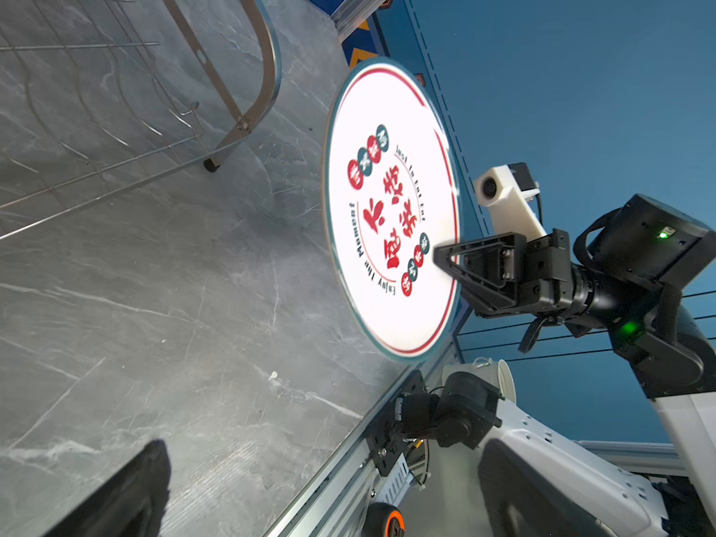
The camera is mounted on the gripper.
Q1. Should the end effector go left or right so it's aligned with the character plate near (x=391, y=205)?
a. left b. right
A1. b

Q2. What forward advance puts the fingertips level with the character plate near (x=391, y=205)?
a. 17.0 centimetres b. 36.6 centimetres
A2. a

